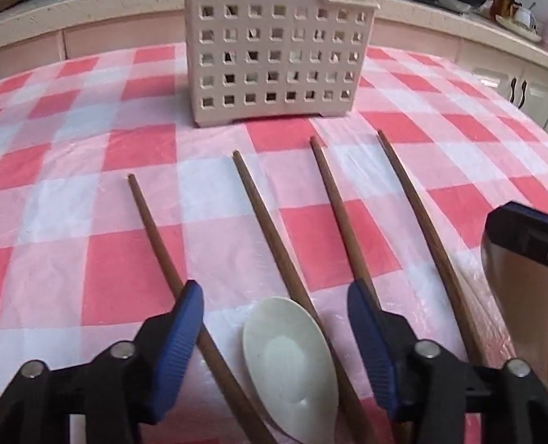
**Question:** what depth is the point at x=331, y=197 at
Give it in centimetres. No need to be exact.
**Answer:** The camera is 20 centimetres from the point at x=331, y=197.

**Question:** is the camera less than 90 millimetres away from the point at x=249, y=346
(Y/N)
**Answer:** N

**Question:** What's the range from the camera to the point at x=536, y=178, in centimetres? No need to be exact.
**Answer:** About 26 centimetres.

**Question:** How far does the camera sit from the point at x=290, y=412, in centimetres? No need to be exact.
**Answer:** 11 centimetres, roughly.

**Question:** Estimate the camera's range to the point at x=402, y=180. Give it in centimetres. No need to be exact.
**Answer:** Looks like 22 centimetres.

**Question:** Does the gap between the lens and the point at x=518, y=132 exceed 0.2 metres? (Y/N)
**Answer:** Y

